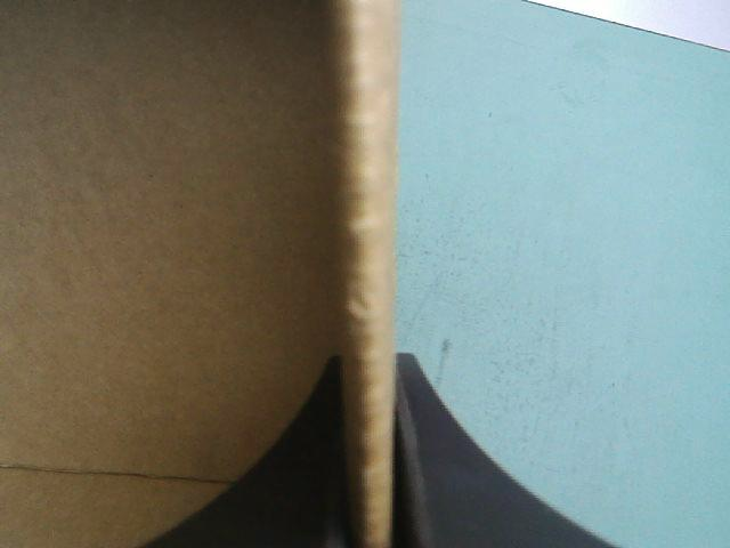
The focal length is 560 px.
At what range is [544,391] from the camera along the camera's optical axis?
43.1 centimetres

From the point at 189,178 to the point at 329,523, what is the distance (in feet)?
0.381

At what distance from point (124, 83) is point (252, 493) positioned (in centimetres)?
12.1

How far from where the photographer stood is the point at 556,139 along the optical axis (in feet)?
1.663

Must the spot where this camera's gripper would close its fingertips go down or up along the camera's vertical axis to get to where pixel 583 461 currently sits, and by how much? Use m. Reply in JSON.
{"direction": "down", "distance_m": 0.125}

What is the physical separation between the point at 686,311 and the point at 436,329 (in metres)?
0.209

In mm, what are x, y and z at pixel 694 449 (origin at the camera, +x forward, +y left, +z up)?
(428, -248, -152)

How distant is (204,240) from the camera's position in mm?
163

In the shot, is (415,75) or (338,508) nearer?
(338,508)

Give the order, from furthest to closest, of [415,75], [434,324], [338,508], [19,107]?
[415,75]
[434,324]
[19,107]
[338,508]

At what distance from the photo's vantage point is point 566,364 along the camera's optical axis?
439 mm

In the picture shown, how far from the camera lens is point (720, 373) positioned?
44.9 centimetres

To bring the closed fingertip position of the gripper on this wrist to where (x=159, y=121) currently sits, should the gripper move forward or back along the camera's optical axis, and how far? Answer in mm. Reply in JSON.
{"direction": "forward", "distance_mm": 32}

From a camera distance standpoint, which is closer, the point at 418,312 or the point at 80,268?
the point at 80,268

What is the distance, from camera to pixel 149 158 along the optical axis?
0.515 feet

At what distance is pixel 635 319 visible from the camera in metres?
0.458

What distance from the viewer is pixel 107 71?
0.151 m

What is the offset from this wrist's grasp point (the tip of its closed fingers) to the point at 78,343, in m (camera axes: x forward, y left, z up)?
(0.053, 0.089, 0.003)

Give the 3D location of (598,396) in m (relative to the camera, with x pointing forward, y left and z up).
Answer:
(0.433, -0.179, -0.114)

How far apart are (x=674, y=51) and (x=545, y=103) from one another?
15.3 centimetres

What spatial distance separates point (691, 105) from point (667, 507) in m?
0.355

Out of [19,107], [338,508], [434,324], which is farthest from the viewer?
[434,324]

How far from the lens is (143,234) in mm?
164

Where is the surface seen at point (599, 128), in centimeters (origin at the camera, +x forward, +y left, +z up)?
(51.6, -21.4, 10.8)

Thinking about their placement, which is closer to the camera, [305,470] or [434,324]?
[305,470]

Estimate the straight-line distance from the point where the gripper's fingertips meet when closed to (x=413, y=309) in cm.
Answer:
32.3

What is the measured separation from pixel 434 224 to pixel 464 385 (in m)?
0.131
